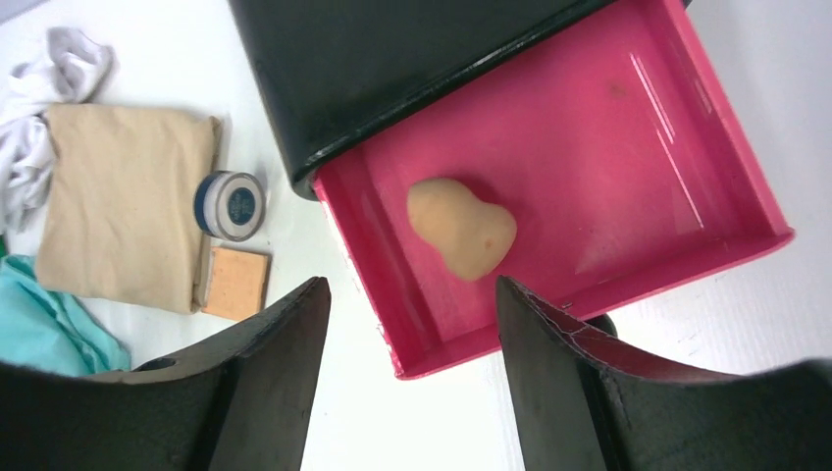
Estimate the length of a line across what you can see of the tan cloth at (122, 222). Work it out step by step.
Real size ~ 20.6 cm
Endpoints: (114, 299), (134, 108)
Size in the image = sqrt((134 - 114)**2 + (299 - 108)**2) = 192 px
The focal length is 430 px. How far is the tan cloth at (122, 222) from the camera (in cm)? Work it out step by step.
Depth = focal length * real size / size in the image = 430 * 20.6 / 192 = 46.1 cm
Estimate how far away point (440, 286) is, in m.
0.230
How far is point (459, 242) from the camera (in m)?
0.207
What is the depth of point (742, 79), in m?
0.291
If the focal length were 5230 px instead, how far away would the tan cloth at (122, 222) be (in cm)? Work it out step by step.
Depth = focal length * real size / size in the image = 5230 * 20.6 / 192 = 561.1 cm
